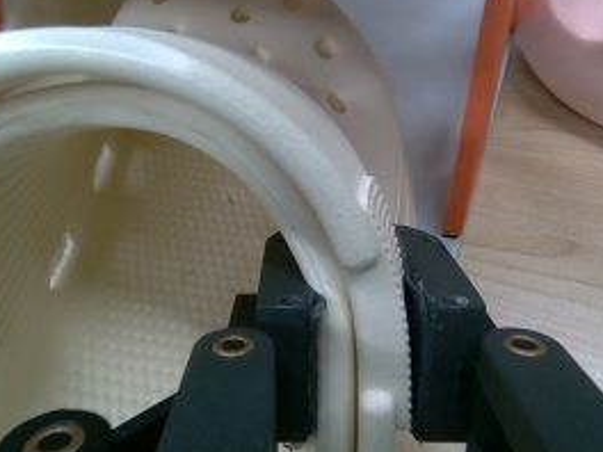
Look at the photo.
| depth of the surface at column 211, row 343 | 71 mm. |
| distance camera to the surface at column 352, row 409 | 78 mm. |
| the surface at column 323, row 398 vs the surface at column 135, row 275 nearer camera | The surface at column 323, row 398. |
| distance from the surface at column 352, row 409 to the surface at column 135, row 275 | 109 mm. |
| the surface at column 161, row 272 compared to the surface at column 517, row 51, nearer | The surface at column 161, row 272. |
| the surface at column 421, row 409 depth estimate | 77 mm. |
